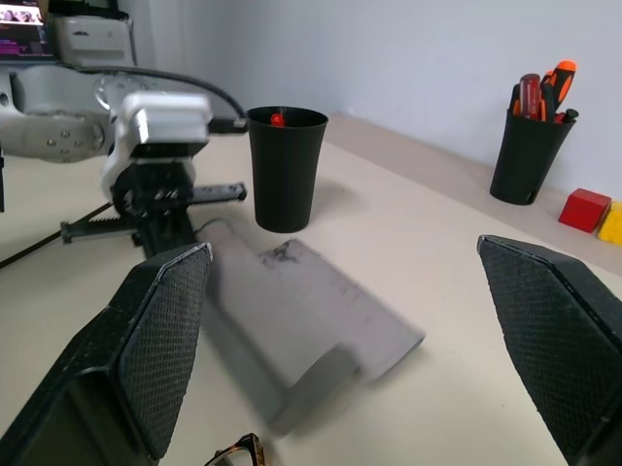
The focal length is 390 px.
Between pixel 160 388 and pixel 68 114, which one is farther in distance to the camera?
pixel 68 114

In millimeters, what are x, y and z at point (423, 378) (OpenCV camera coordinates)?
(78, 97, 255)

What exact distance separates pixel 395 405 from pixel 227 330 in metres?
0.113

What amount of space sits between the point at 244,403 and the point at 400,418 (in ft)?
0.306

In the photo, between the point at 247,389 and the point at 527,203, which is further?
the point at 527,203

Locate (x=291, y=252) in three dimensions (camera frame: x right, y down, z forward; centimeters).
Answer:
(-1.4, 1.9, 37.4)

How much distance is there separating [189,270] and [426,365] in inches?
8.82

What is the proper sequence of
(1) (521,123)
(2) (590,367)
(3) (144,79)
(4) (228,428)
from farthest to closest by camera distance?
(1) (521,123) > (3) (144,79) > (4) (228,428) > (2) (590,367)

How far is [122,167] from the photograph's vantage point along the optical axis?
0.851 feet

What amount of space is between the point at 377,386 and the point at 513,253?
0.607ft

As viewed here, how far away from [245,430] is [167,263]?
0.557 ft

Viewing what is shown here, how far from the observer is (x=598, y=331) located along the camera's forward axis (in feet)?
0.200

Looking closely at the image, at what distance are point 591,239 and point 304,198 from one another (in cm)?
36.9

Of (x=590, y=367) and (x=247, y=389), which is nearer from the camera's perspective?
(x=590, y=367)

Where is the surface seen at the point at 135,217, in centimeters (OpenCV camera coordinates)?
(-11.9, -1.1, 26.9)

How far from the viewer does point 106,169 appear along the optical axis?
26.7cm

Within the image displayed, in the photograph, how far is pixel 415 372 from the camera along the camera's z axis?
0.259m

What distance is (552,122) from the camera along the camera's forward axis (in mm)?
483

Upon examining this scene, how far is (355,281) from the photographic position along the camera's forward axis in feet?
1.128

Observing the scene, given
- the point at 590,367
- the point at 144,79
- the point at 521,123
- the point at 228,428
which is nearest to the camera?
the point at 590,367

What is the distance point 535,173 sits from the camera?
51.7cm

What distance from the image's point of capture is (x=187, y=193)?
0.268 meters

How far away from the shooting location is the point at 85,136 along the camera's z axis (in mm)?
284
